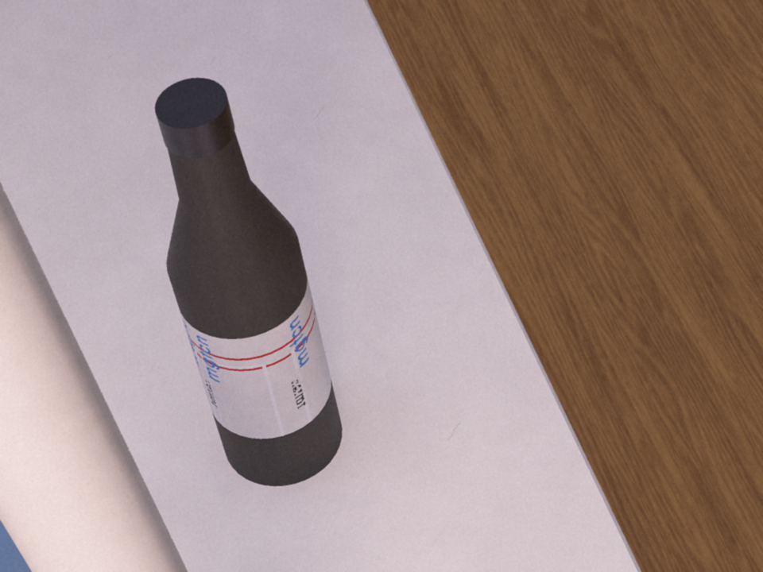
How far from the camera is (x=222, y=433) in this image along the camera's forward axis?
89.0cm

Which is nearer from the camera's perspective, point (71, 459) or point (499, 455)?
point (71, 459)

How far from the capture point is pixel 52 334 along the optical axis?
0.49m

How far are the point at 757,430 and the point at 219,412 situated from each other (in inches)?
47.93

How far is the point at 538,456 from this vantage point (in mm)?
896

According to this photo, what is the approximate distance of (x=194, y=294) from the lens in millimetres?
802

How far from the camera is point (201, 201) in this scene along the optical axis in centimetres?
77.1

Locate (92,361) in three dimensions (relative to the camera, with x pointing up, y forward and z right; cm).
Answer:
(-4.0, 97.1, -15.2)

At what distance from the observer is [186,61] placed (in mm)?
1117

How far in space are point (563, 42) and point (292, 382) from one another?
1.64m

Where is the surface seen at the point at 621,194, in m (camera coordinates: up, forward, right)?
(0.111, 2.235, 0.292)

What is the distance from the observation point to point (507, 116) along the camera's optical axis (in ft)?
7.70

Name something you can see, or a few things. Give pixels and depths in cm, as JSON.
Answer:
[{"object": "bottle", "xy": [245, 299], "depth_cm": 79.9}]

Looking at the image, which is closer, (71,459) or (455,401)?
(71,459)

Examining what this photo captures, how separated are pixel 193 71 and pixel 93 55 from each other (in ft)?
0.22

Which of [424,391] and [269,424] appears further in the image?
[424,391]

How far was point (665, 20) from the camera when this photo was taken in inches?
95.61

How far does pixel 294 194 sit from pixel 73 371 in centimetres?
53.2
